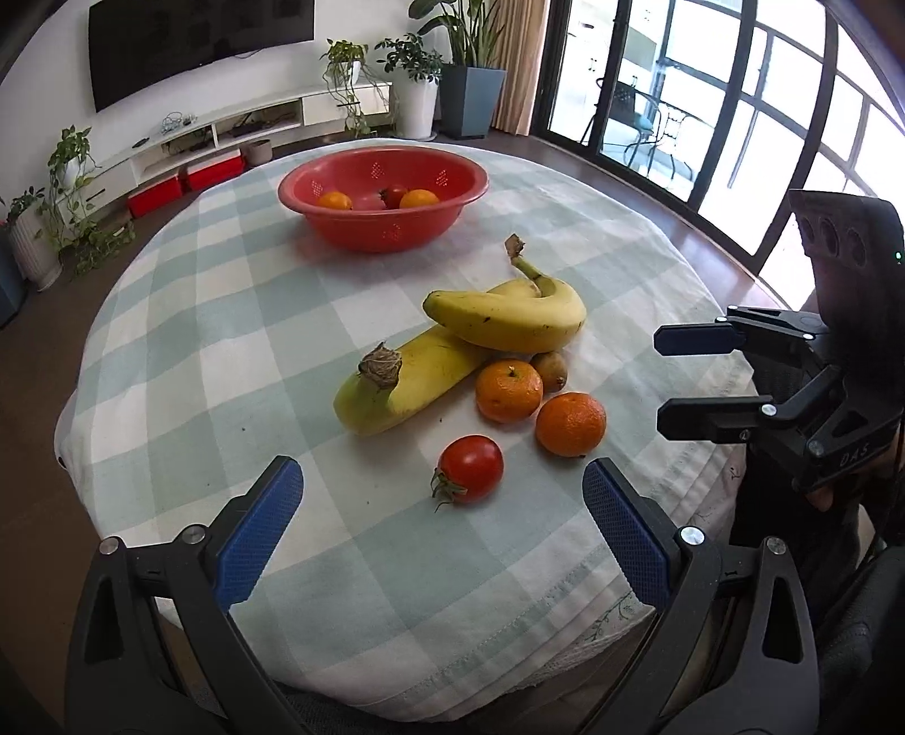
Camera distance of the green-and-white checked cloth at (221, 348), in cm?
21.3 centimeters
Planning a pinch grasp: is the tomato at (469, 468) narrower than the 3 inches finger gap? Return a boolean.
true
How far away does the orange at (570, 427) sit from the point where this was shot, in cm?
16.6 centimeters
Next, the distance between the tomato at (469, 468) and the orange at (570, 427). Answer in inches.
2.2 inches
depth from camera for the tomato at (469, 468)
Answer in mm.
153 millimeters
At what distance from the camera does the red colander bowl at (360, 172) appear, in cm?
34.9 centimeters
